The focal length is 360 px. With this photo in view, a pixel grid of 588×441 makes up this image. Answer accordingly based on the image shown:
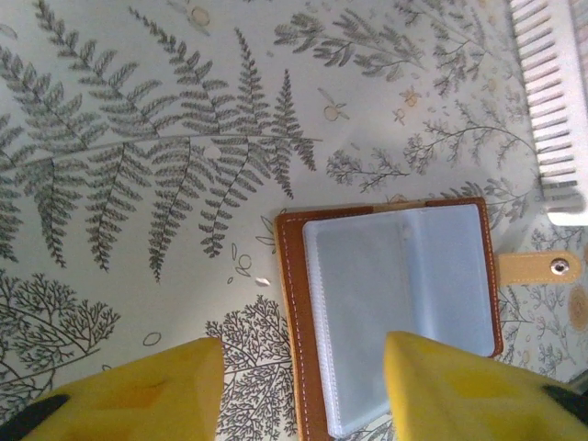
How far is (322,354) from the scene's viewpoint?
0.155 meters

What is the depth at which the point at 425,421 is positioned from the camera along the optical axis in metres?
0.065

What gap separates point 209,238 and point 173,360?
7.0 cm

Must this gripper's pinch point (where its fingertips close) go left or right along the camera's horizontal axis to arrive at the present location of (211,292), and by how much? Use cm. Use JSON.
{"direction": "left", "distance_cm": 3.6}

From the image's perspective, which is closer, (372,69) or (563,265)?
(372,69)

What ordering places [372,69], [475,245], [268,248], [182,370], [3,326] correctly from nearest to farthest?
[182,370] < [3,326] < [268,248] < [372,69] < [475,245]

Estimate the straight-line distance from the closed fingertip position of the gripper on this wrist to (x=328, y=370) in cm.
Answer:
6.9

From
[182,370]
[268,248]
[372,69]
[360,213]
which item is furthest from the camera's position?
[372,69]

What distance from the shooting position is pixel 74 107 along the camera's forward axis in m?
0.122

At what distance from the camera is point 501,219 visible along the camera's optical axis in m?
0.257

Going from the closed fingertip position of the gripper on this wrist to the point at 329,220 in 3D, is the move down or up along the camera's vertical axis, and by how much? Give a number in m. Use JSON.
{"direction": "up", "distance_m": 0.035}

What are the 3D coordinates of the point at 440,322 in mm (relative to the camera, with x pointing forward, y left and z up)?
(198, -80, -56)

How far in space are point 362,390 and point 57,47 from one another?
18.0cm

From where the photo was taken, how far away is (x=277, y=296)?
0.158m

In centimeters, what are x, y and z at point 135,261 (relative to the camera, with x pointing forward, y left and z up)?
(12.8, 5.8, -1.5)

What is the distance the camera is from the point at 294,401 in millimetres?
157

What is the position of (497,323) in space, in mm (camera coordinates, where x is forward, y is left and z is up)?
(234, -132, -68)

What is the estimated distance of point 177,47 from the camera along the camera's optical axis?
0.470 feet

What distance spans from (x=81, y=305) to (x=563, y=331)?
13.61 inches

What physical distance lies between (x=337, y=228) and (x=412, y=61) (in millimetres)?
128

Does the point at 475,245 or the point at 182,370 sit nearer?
the point at 182,370

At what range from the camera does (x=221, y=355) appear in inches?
3.71

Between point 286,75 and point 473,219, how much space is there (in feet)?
0.478

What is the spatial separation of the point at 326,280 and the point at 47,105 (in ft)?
0.400

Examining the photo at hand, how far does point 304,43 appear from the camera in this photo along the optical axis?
17.7cm

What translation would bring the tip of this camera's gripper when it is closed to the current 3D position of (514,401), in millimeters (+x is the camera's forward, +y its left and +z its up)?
(-35, -34, 4)

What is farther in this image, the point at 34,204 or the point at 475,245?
the point at 475,245
